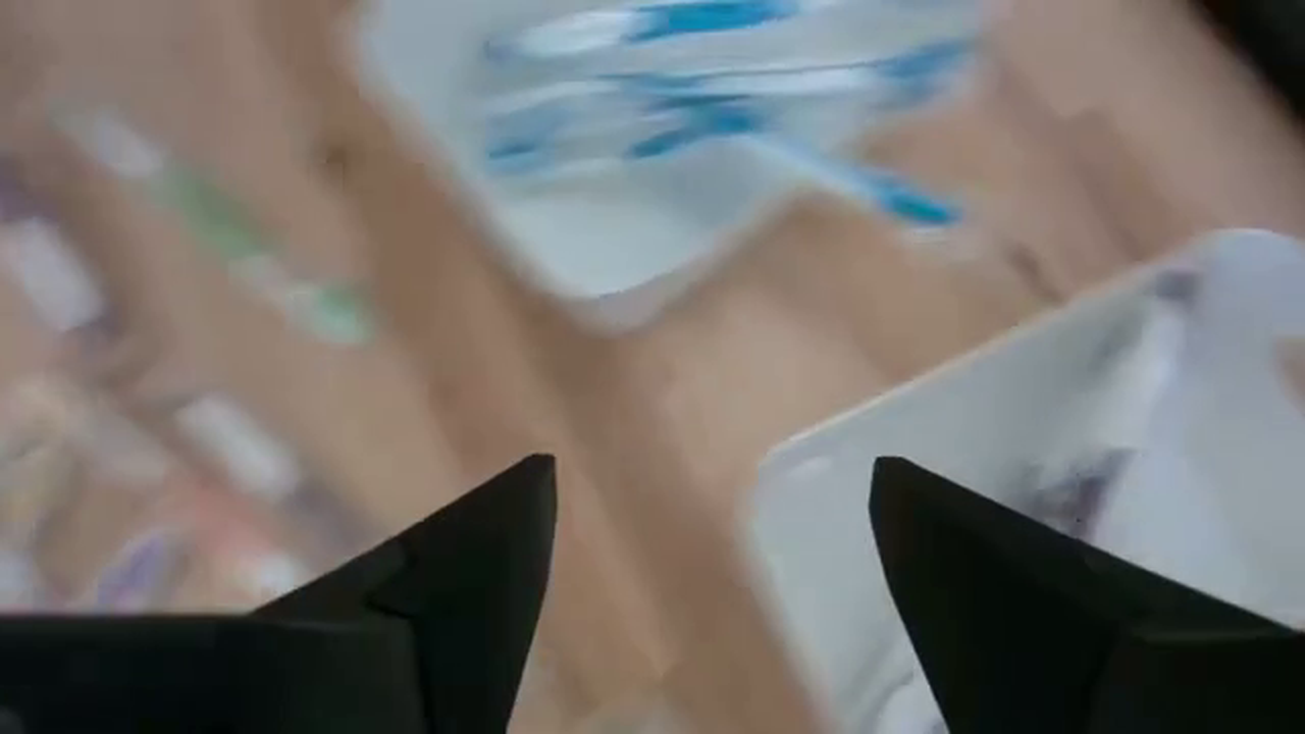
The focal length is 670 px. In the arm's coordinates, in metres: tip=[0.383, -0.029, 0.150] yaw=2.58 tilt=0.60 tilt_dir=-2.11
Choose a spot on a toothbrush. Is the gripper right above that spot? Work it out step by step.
Toothbrush: pixel (323, 306)
Where the gripper would land: (687, 511)
Offset right in the picture ≈ -0.157 m
Offset up in the picture ≈ 0.086 m
Picture right, in the arm's axes = (cos(yaw), sin(yaw)) = (cos(2.58), sin(2.58)) = (-0.846, 0.533)
Picture up, in the arm's axes = (-sin(yaw), cos(yaw)) = (-0.533, -0.846)
Move = offset right × picture right + offset up × picture up = -0.157 × (-0.846, 0.533) + 0.086 × (-0.533, -0.846) = (0.087, -0.156) m
Target = tip + move = (0.383, -0.029) + (0.087, -0.156) = (0.470, -0.185) m
Distance to move = √(0.087² + (-0.156)²) = 0.179 m
Lined up (within 0.02 m)? 0.179 ≥ 0.02, so no
